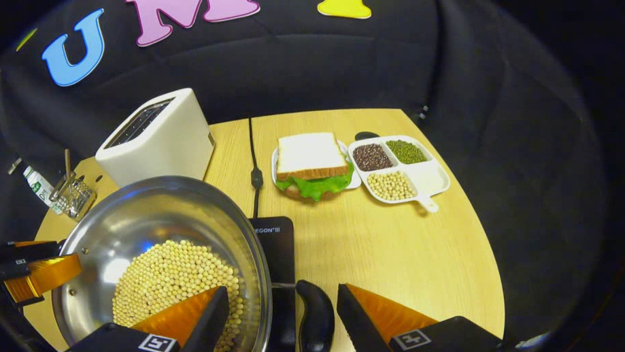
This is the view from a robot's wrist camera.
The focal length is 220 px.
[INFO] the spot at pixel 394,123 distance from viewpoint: 46.6 cm
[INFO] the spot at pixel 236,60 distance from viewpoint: 50.2 cm
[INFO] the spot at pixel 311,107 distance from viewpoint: 66.8 cm
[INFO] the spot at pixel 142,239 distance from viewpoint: 19.4 cm
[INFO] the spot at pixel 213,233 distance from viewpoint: 19.5 cm
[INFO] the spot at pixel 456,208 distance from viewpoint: 28.1 cm
